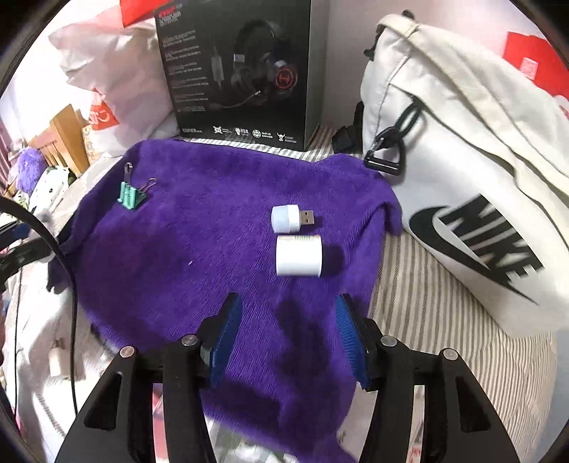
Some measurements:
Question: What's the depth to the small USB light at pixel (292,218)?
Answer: 17.4 centimetres

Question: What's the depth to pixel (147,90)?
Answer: 21.1 centimetres

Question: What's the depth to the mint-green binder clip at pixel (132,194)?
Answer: 20.2 centimetres

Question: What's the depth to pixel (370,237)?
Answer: 15.2 centimetres

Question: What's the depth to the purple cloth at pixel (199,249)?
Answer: 18.0 centimetres

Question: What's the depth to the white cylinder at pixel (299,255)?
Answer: 15.0 centimetres

